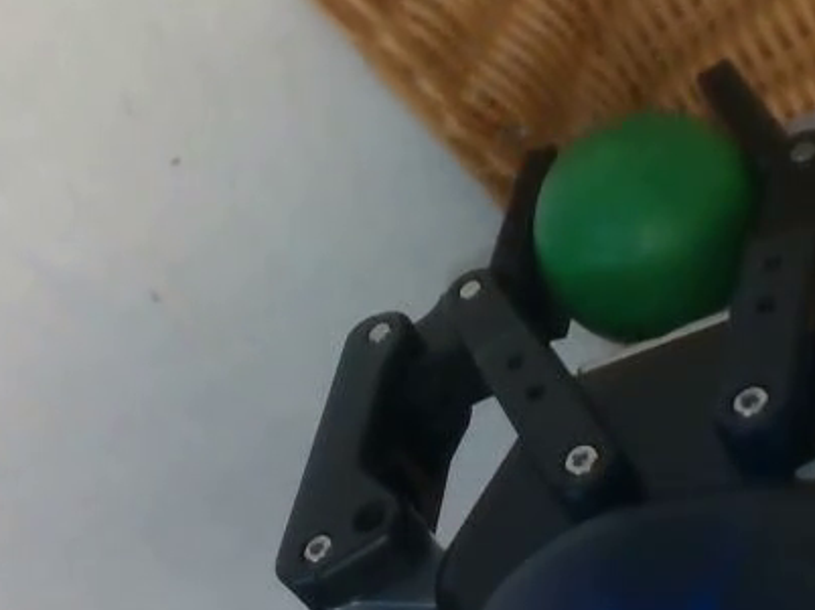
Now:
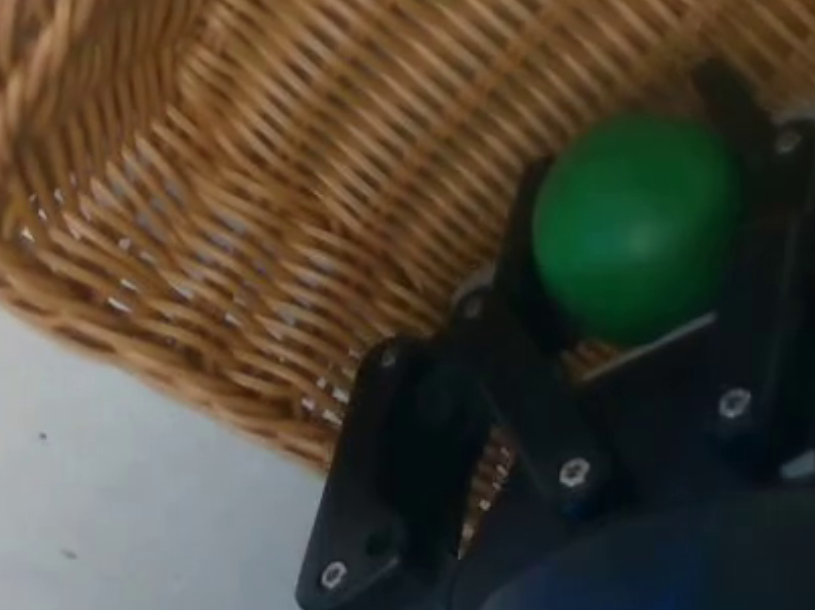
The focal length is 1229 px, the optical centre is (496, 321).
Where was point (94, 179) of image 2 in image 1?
out of view
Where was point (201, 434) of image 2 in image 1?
[333, 192]
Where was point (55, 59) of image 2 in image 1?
out of view
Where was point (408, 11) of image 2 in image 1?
out of view
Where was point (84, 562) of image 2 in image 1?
[165, 309]
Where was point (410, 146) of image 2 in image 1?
out of view
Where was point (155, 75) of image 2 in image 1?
out of view
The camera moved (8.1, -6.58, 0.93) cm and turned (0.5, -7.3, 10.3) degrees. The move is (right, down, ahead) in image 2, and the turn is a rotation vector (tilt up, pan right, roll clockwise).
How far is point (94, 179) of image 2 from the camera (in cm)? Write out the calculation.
Same point in image 1: out of view, so can't triangulate
Estimated depth ≈ 27.5 cm
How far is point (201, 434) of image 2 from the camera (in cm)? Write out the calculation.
Same point in image 1: (333, 192)
Lens distortion: small
Corrected for the turn = (333, 192) rotated by (-0.5, 7.3, -10.3) degrees = (471, 221)
Parallax in x = 471 − 201 = 270 px
Pixels from centre = 471 − 496 = -25 px
Depth = (focal length × move right − pixels from centre × move ahead) ÷ parallax = (1229 × 8.1 − (-25) × 0.93) ÷ 270 = (9954.9 − (-23.25)) ÷ 270 = 9978.15 ÷ 270 = 37.0 cm
